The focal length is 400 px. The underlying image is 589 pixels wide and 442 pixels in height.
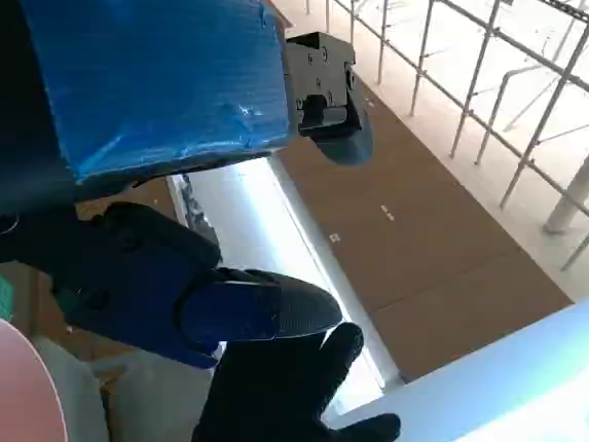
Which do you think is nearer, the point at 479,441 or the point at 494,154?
the point at 479,441

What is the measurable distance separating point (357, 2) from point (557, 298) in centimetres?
293.6

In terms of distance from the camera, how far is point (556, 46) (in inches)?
86.38

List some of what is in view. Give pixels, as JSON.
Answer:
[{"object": "glove", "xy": [296, 410]}]

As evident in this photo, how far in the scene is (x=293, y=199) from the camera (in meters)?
2.451

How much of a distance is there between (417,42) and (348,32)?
765 millimetres

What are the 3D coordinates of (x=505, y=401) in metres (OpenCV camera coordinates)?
(0.568, 0.487, 1.082)

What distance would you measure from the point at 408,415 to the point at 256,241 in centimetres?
155.9

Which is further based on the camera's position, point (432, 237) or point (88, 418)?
point (432, 237)

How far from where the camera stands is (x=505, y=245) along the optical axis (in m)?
2.096

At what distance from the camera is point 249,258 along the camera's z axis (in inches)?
95.10

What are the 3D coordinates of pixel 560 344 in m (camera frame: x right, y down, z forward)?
(0.762, 0.354, 1.145)

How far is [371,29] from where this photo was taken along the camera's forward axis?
136.26 inches

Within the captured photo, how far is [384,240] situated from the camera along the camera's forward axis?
7.211 ft

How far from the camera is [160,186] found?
2404 millimetres

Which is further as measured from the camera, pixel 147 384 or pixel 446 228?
pixel 446 228

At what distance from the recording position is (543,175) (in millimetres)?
2436

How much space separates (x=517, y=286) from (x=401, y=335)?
632 millimetres
